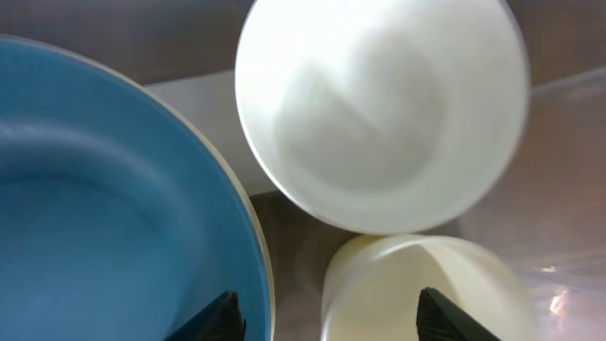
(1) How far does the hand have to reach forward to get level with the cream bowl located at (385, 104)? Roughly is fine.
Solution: 12 centimetres
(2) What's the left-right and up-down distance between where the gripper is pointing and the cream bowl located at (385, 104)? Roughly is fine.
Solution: Right: 3 centimetres; up: 3 centimetres
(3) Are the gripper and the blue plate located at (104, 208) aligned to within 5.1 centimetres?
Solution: No
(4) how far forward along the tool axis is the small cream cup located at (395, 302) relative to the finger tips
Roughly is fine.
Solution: 8 centimetres
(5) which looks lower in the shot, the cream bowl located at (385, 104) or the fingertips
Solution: The fingertips
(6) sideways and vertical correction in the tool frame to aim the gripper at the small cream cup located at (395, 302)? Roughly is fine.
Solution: Right: 4 centimetres; down: 8 centimetres
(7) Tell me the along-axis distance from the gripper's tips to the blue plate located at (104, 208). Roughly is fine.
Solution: 7 centimetres
